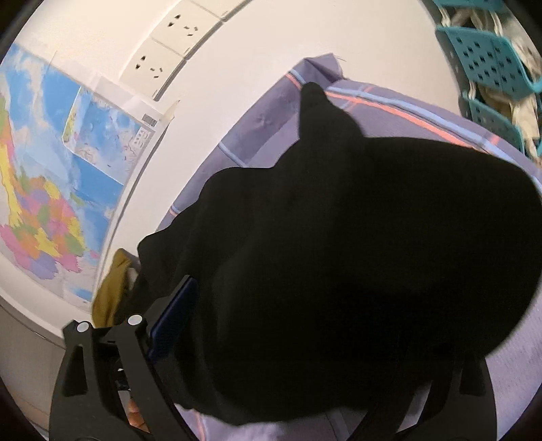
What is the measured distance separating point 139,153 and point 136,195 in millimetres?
92

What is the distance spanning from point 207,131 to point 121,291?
0.363 metres

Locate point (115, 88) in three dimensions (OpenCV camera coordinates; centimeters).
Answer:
(-25.8, -22.2, 22.3)

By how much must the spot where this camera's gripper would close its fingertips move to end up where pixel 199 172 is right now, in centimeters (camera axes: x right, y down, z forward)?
(-12.8, -12.4, 22.2)

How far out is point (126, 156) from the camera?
30.4 centimetres

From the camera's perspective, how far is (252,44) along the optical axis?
0.788ft

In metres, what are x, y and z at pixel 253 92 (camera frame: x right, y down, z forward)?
(-0.028, -0.208, 0.293)

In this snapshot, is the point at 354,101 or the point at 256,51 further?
the point at 256,51

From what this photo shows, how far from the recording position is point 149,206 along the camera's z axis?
0.382 m

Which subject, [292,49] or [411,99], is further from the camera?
[292,49]

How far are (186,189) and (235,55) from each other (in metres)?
0.252

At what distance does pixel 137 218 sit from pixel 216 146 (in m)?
0.238

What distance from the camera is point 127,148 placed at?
0.297 meters

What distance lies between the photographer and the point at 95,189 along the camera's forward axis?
1.049 feet

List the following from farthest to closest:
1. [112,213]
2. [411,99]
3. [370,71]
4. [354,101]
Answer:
[112,213]
[370,71]
[354,101]
[411,99]

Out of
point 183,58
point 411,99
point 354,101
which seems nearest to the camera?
point 411,99

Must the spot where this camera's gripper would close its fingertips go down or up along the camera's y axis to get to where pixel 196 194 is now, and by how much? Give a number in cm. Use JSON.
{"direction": "up", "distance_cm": 8.8}

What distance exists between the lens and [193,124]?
0.306 meters

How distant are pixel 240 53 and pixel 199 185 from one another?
0.238 m

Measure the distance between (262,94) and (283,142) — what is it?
12.3 cm

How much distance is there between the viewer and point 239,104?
0.990 ft

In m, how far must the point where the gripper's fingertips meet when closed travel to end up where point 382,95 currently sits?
0.191

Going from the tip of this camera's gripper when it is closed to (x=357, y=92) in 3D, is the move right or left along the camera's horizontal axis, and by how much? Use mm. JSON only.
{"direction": "right", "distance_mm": 93}

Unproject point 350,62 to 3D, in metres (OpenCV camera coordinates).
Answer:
(0.140, -0.282, 0.274)

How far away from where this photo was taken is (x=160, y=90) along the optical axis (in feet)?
0.835

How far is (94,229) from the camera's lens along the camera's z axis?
37.5 centimetres

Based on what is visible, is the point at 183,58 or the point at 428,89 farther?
the point at 428,89
